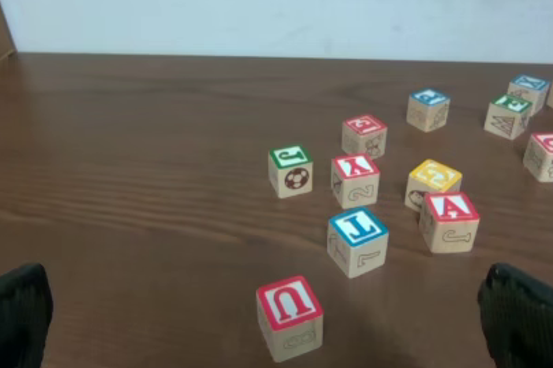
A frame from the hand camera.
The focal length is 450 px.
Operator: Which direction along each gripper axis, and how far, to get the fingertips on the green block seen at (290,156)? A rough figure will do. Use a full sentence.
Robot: Measured from the fingertips in the end effector's frame, the green block seen at (290,156) lies 1 in to the right, 4 in down and 10 in forward.
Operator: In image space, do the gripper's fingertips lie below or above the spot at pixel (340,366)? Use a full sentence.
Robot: The gripper's fingertips appear above the spot at pixel (340,366) in the image.
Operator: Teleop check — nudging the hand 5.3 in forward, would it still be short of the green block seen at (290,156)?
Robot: Yes.
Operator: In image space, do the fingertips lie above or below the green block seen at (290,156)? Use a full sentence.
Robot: The fingertips appear below the green block seen at (290,156) in the image.
